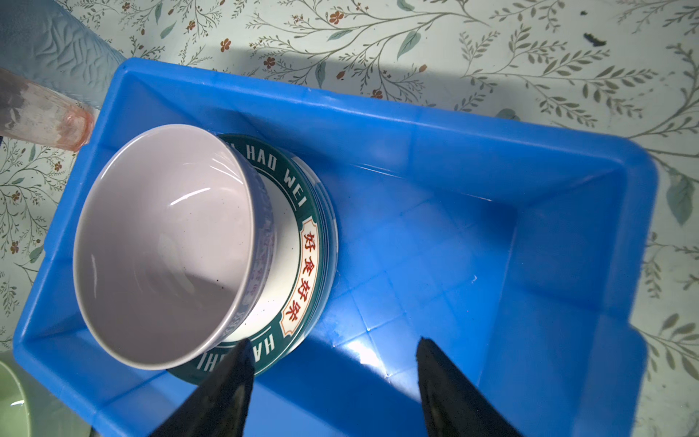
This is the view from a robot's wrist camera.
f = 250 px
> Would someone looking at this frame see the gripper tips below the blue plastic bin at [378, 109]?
yes
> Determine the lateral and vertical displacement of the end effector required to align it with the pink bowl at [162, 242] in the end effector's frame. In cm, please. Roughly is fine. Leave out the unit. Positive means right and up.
-15, -3
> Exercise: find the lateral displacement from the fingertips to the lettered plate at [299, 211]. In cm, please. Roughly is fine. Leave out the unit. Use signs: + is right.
-3
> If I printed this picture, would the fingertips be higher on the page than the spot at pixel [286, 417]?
yes
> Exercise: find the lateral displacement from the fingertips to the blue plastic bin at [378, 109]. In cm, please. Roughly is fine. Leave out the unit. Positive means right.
+3
